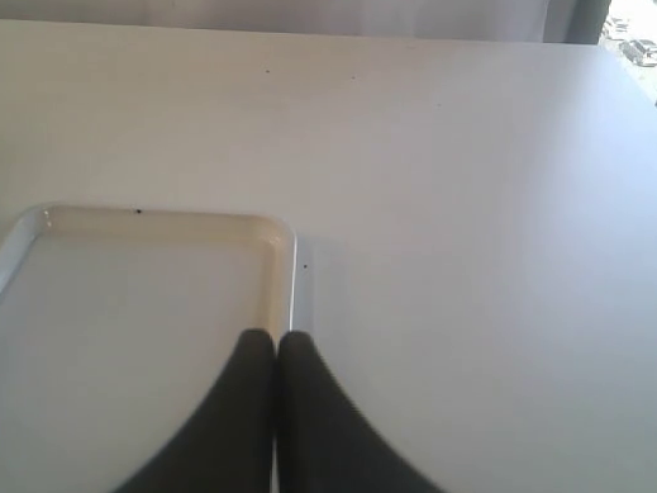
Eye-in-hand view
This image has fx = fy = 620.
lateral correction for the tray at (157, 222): Left.
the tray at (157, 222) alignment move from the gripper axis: 0.071 metres to the left / 0.066 metres down.
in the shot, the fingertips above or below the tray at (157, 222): Below.
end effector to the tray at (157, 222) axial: 0.287 metres.
